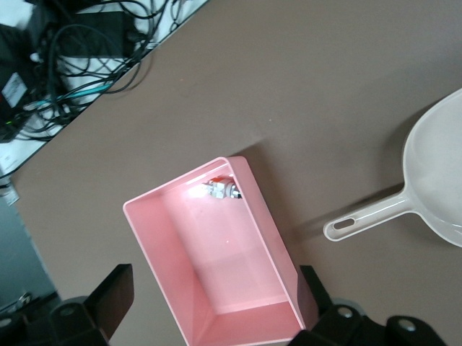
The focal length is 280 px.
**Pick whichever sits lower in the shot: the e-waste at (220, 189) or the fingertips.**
the fingertips

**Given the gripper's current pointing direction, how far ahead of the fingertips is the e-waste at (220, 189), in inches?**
13.9

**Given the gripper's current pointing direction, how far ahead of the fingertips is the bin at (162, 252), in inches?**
15.3

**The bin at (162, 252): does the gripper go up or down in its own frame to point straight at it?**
down

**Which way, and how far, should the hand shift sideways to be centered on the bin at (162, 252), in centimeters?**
13.2 left

